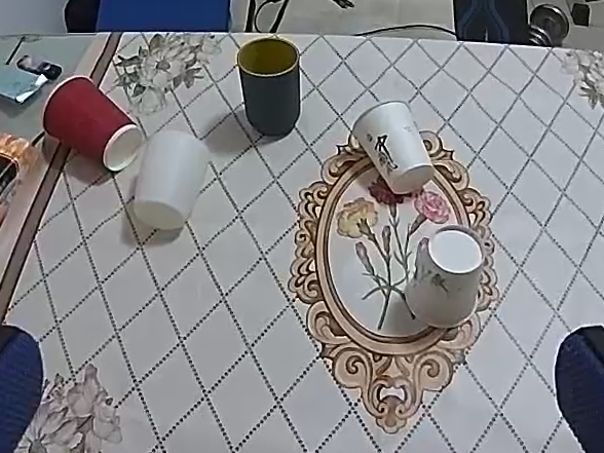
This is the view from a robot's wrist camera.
Question: A lid slides in horizontally and hides the plain white cup at pixel column 168, row 180 only after hiding the white printed cup at pixel column 446, row 275. From which side of the image does it enter: left or right?
1: left 2: right
Answer: 2

Question: On a slide of this picture viewed from its reverse side, which way from the plain white cup at pixel column 168, row 180 is the white printed cup at pixel column 446, row 275, left or right?
1: left 2: right
Answer: 1

